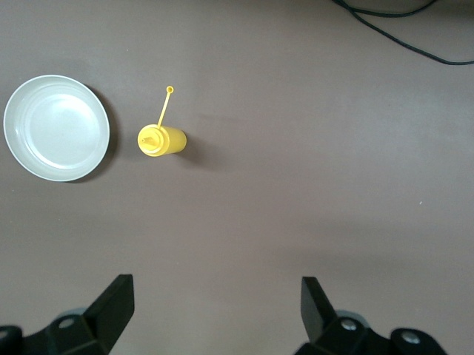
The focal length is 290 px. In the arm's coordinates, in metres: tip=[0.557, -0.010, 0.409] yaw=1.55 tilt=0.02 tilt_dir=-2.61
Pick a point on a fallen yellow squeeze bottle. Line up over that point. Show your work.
Fallen yellow squeeze bottle: at (161, 140)
Where the gripper would land: (233, 188)
Offset right in the image ≈ -0.099 m
Offset up in the image ≈ 0.090 m
Image right, in the arm's axes = (cos(yaw), sin(yaw)) = (cos(1.55), sin(1.55)) = (0.021, 1.000)
Image up, in the arm's axes = (-sin(yaw), cos(yaw)) = (-1.000, 0.021)
Move = offset right · image right + offset up · image up = -0.099 · (0.021, 1.000) + 0.090 · (-1.000, 0.021) = (-0.092, -0.097) m
Target = tip + move = (0.557, -0.010) + (-0.092, -0.097) = (0.465, -0.107) m
Length of the move = √((-0.092)² + (-0.097)²) = 0.134 m
Lined up already (within 0.02 m)? 0.134 ≥ 0.02, so no
